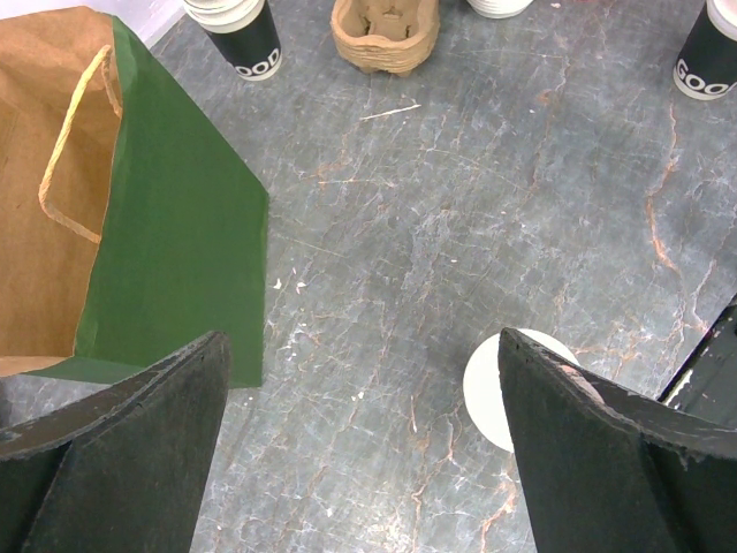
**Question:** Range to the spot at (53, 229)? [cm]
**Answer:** 38.0 centimeters.

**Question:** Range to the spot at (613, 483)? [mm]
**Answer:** 78 millimeters.

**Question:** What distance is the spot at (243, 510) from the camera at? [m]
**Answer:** 0.468 meters.

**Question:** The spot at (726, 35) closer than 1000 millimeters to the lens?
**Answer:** Yes.

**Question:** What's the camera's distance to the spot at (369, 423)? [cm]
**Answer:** 47.5 centimeters.

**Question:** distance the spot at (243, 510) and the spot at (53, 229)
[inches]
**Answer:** 11.8 inches.

